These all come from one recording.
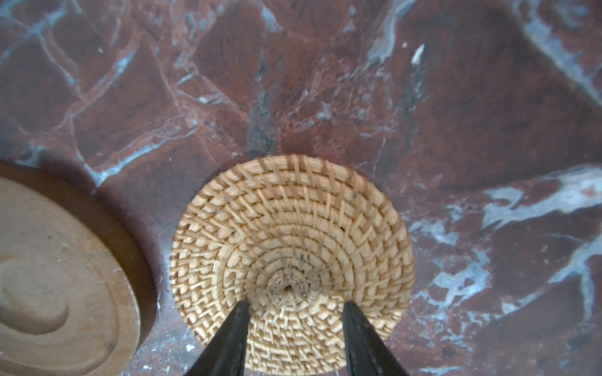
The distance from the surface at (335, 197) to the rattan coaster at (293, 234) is 0.02 metres.
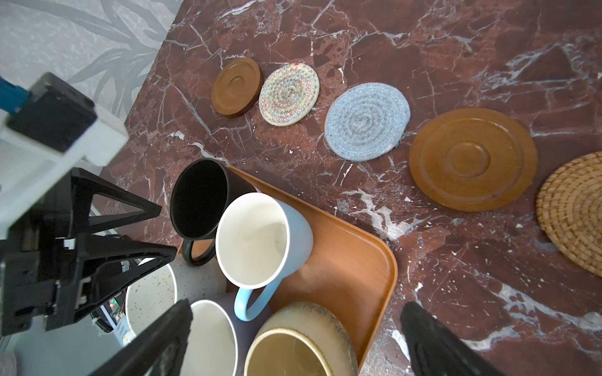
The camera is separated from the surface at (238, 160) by 0.37 metres.
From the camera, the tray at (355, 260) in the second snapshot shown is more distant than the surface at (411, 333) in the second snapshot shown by 0.17 metres.
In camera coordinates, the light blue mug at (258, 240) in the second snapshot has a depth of 0.25 metres.
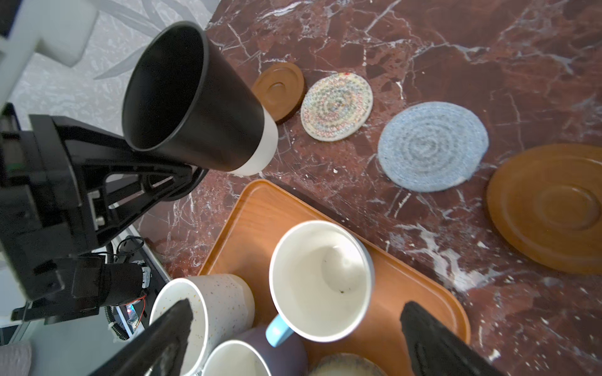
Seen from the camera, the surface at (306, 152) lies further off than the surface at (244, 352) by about 0.08 metres.
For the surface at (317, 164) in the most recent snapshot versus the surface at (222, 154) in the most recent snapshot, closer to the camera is the surface at (222, 154) in the most recent snapshot.
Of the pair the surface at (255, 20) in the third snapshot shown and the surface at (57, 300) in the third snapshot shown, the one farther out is the surface at (255, 20) in the third snapshot shown.
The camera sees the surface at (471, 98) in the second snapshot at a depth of 0.25 metres.
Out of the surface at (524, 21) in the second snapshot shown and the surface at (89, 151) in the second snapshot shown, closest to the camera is the surface at (89, 151) in the second snapshot shown.
